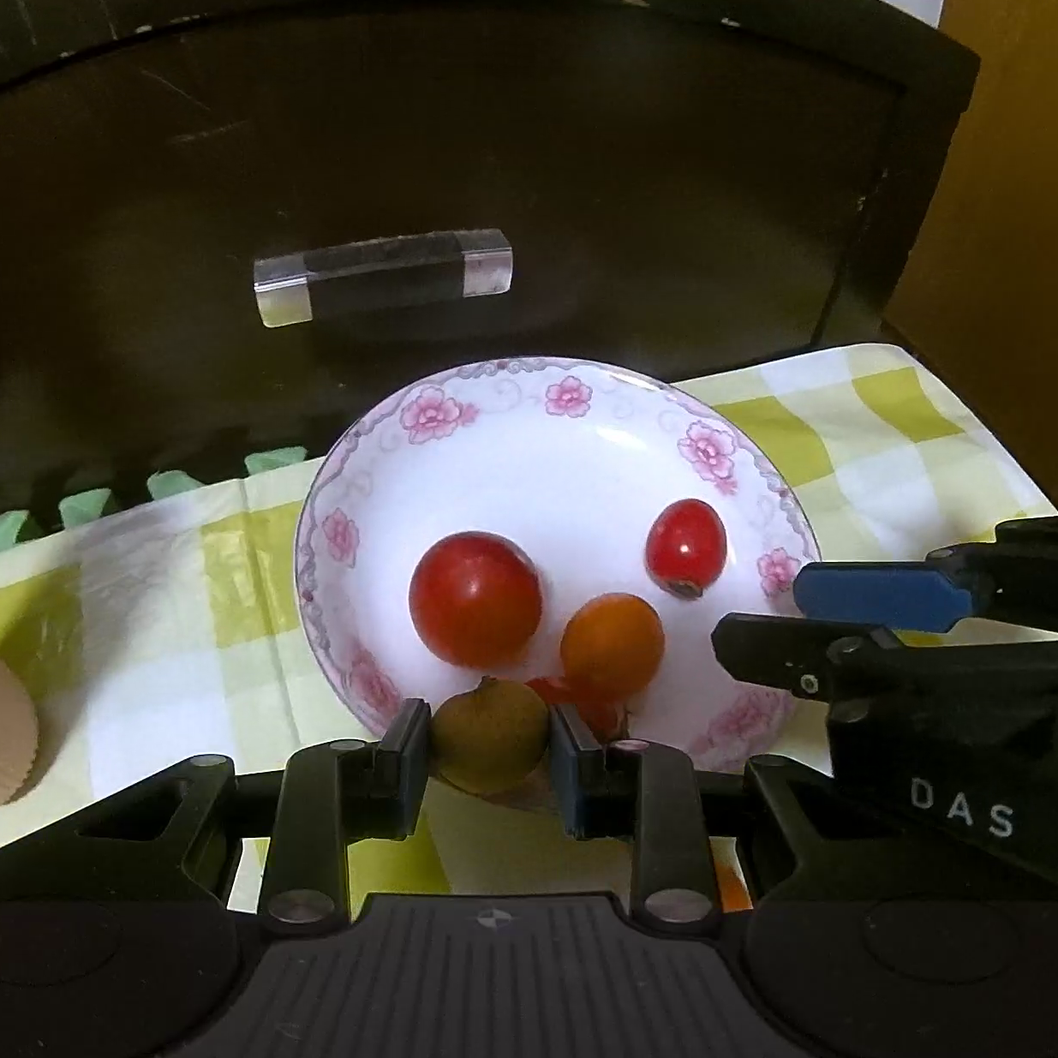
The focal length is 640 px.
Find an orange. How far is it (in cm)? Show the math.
Position in the image: (612, 641)
Edge pixels: (595, 698), (629, 593)
Size in the image = sqrt((629 - 595)^2 + (698 - 593)^2) = 110 px
Physical size: about 3.5 cm
Depth = focal length * physical size / size in the image = 640 * 3.5 / 110 = 20.4 cm
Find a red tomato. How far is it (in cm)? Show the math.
Position in the image: (474, 587)
Edge pixels: (475, 532), (475, 667)
Size in the image = 667 - 532 = 135 px
Physical size: about 4.2 cm
Depth = focal length * physical size / size in the image = 640 * 4.2 / 135 = 19.9 cm
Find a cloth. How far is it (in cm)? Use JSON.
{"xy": [150, 630], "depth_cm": 22.0}
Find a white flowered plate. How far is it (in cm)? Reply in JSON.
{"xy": [559, 455], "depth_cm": 26.6}
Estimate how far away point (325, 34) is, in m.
0.139
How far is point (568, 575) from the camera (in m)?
0.239
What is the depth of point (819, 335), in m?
0.304
